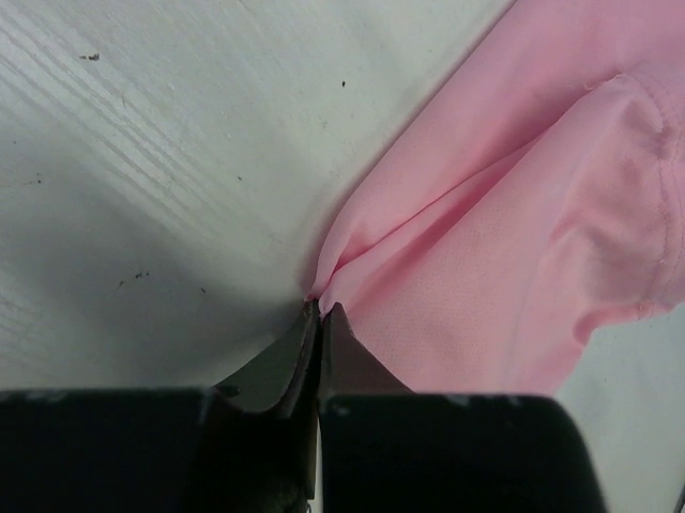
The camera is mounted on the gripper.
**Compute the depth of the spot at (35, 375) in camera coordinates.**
10.8 cm, roughly.

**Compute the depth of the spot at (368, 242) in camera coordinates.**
15.8 cm, roughly.

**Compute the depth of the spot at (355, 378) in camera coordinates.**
8.1 cm, roughly.

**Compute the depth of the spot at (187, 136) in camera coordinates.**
11.8 cm, roughly.

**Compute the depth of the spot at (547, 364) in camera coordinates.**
24.9 cm, roughly.

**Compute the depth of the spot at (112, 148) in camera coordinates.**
10.8 cm, roughly.

